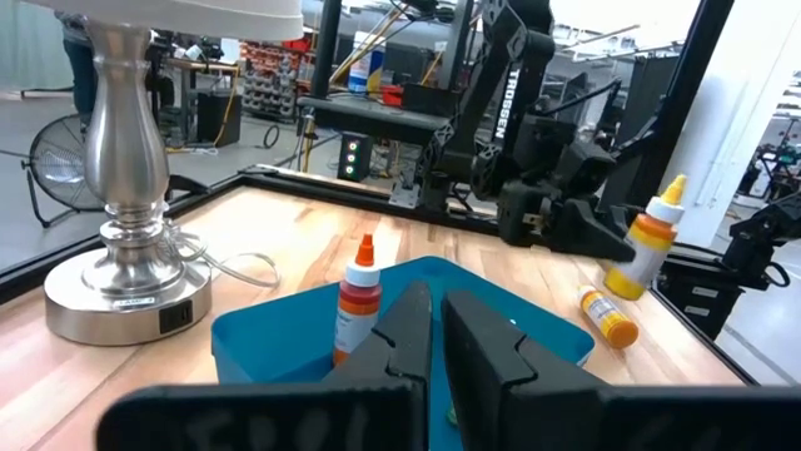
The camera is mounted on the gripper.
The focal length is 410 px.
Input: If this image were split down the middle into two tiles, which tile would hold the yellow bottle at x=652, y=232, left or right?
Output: right
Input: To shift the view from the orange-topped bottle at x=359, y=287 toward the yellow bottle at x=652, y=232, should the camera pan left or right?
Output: right
